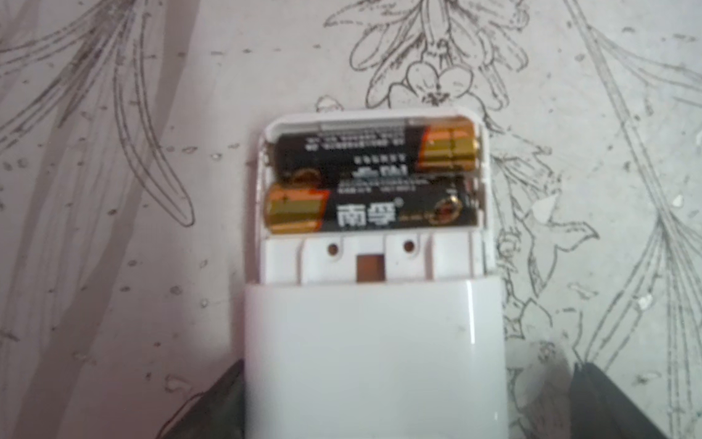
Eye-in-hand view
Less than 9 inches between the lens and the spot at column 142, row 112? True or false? True
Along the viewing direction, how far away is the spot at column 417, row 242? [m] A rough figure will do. 0.09
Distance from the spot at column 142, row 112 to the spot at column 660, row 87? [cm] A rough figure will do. 13
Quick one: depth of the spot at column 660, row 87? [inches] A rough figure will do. 4
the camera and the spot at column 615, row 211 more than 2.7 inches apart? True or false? True
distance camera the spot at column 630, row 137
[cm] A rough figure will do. 9
